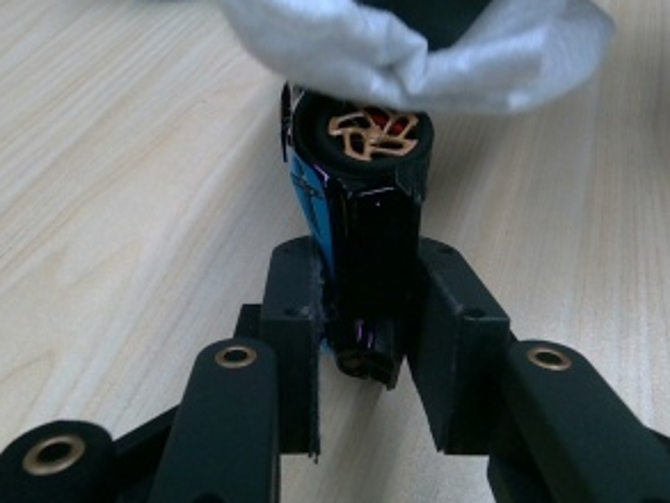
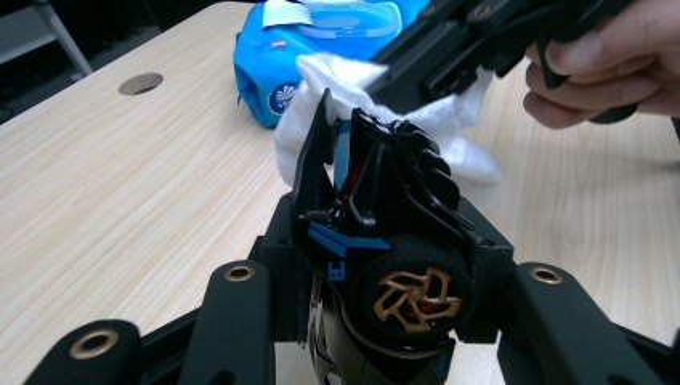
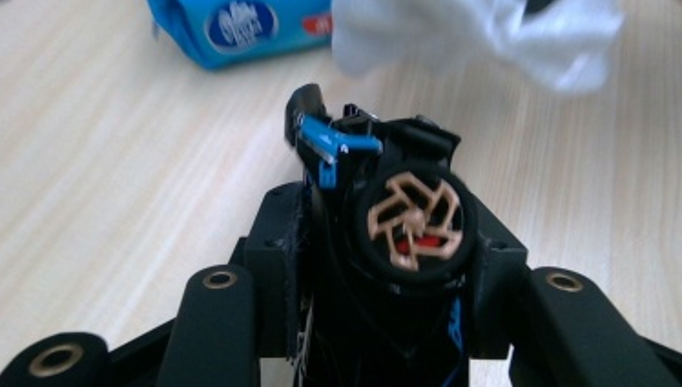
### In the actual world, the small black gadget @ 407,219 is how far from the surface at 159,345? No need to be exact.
5 centimeters

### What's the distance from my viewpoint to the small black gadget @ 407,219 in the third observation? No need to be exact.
8 centimeters

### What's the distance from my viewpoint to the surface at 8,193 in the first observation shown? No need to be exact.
17 centimeters

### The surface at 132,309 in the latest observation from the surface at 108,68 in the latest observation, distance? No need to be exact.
15 centimeters

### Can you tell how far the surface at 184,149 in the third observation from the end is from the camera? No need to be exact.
18 centimeters

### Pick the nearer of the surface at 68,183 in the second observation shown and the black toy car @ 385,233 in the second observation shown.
the black toy car @ 385,233 in the second observation shown

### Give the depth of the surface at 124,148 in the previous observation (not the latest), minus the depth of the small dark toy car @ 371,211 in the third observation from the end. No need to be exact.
23 centimeters

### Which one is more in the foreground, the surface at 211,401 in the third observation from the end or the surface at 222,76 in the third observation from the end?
the surface at 211,401 in the third observation from the end

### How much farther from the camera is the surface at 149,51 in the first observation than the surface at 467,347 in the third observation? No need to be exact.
15 centimeters

